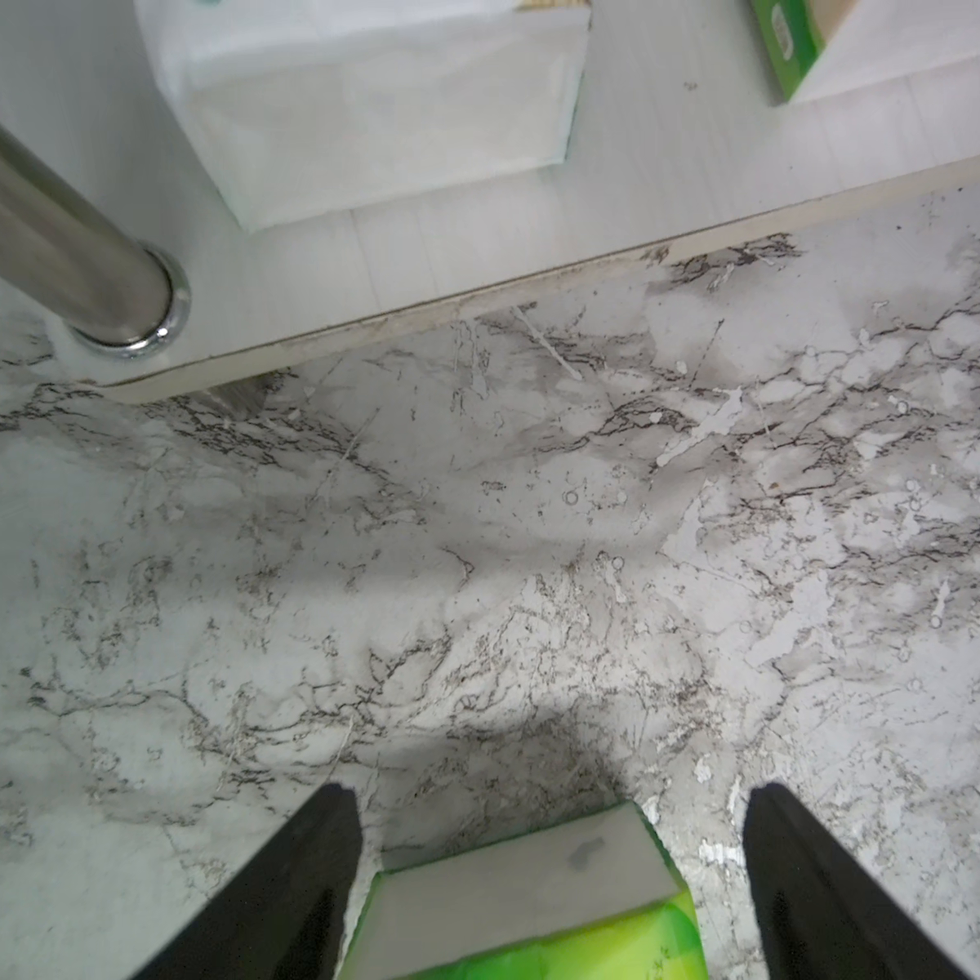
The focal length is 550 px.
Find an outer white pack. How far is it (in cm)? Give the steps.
Position in the image: (337, 104)
Edges: (175, 115), (572, 115)
Apparent size = 572 − 175 = 397 px
Physical size ≈ 8.8 cm
Depth = focal length × physical size / apparent size = 550 × 8.8 / 397 = 12.2 cm
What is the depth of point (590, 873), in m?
0.17
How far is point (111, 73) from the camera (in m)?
0.15
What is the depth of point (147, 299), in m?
0.13
